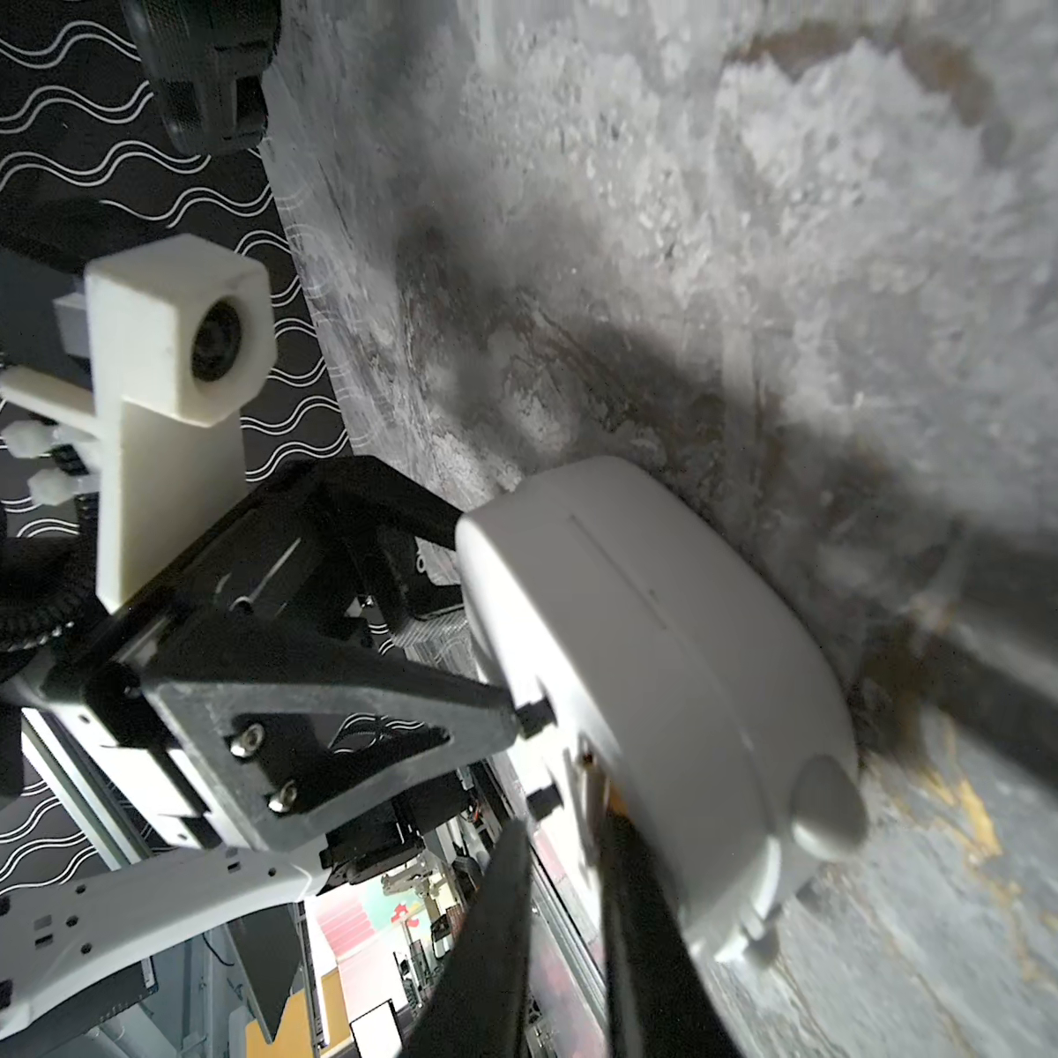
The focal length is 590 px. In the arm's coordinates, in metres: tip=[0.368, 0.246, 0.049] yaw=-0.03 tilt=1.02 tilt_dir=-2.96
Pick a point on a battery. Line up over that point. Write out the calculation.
Battery: pixel (597, 784)
Spot straight below the gripper: (783, 716)
Error right in the image ≈ -0.003 m
Error up in the image ≈ 0.009 m (measured in the arm's xy plane; from this camera angle, the point appears below the landing spot)
Image right, in the arm's axes = (cos(yaw), sin(yaw)) = (cos(-0.03), sin(-0.03)) = (1.000, -0.030)
Image up, in the arm's axes = (-sin(yaw), cos(yaw)) = (0.030, 1.000)
Move = error right × image right + error up × image up = -0.003 × (1.000, -0.030) + 0.009 × (0.030, 1.000) = (-0.003, 0.009) m
Goal = tip + move = (0.368, 0.246) + (-0.003, 0.009) = (0.365, 0.255) m
Distance to move = √((-0.003)² + 0.009²) = 0.009 m
Lined up already (within 0.02 m)? 0.009 < 0.02, so yes
